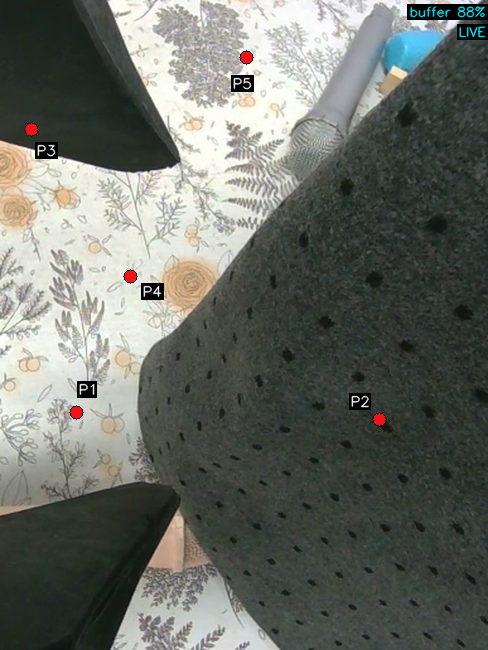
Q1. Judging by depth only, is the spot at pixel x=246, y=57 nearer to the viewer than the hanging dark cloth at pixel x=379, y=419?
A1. No.

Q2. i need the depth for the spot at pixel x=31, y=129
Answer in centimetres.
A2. 11.8 cm.

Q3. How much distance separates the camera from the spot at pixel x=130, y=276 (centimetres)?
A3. 40.7 cm.

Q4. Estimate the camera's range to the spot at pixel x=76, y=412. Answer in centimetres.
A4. 36.3 cm.

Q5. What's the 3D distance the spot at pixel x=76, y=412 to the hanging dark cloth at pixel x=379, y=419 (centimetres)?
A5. 25.9 cm.

